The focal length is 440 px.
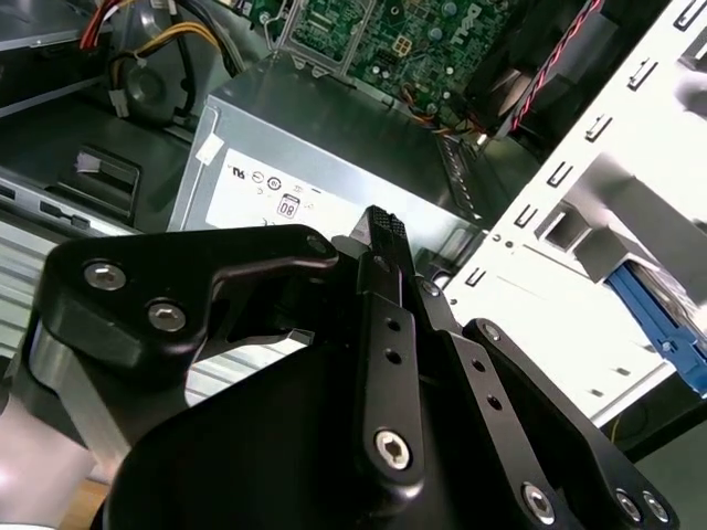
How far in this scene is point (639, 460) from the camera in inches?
71.61

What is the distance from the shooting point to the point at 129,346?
0.067 m

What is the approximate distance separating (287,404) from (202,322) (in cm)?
2.0

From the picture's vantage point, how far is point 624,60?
15.6 centimetres

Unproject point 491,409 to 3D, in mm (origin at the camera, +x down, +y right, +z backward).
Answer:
(27, 26, -82)

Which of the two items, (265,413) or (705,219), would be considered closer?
(265,413)

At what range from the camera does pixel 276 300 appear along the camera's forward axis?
0.106 metres

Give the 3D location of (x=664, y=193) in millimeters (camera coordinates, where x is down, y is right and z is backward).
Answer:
(-57, 257, -355)

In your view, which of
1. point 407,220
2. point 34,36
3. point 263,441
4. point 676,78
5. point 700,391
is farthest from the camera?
point 676,78

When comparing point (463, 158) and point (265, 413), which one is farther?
point (463, 158)

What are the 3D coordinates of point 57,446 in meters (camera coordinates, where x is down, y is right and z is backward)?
(0.158, -0.253, -0.372)

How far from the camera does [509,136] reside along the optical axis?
0.195 metres

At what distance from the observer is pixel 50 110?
298mm

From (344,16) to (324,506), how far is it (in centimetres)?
29.8

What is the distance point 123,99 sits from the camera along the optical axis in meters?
0.325

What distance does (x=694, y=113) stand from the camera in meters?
0.315

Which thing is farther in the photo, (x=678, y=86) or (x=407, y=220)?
(x=678, y=86)

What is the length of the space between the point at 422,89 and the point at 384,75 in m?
0.031

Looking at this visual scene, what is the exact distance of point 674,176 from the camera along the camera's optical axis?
347mm

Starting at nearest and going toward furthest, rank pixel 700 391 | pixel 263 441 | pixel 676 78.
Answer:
pixel 263 441
pixel 700 391
pixel 676 78

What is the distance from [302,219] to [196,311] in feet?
0.469

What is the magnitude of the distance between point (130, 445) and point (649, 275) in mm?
381

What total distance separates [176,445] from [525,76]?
0.218m
